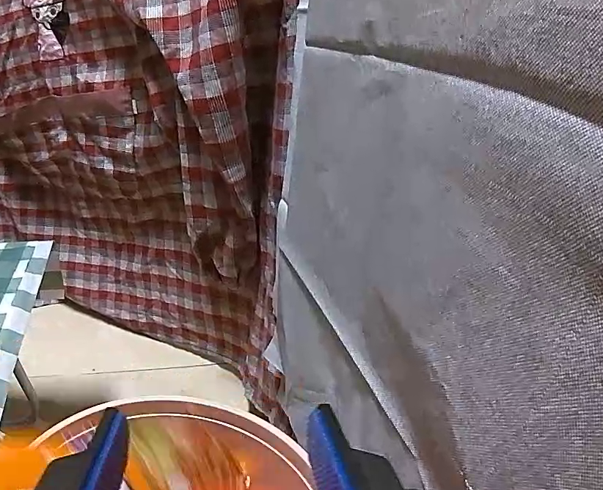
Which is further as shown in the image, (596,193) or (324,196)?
(324,196)

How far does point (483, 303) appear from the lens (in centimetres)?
17.2

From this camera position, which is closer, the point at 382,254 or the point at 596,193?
the point at 596,193

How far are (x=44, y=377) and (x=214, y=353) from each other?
0.300m

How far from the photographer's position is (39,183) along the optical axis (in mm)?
709

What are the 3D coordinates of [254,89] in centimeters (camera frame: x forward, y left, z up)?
(43.6, 4.2, 15.7)

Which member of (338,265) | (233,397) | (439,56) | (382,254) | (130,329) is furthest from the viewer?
(130,329)

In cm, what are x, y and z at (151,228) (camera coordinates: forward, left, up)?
(67.2, 23.0, 2.9)

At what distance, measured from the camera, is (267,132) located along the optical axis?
465mm

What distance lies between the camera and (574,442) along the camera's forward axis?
0.384 ft

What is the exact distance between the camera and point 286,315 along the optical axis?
422 mm

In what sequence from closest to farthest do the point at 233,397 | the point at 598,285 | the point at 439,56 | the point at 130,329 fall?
the point at 598,285
the point at 439,56
the point at 233,397
the point at 130,329

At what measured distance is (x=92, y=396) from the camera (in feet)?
2.077

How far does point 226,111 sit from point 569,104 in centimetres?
34.6

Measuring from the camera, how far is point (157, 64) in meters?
0.464

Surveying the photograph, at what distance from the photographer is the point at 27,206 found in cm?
71.8

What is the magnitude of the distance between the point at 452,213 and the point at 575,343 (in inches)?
3.31

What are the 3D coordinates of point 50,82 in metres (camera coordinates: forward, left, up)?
(0.569, 0.358, 0.258)

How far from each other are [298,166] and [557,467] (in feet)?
1.024

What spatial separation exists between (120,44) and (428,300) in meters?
0.517

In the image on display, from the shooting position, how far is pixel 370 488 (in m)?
0.082

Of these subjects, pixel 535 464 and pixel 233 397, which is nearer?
pixel 535 464

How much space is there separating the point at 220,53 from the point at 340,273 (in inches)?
9.22
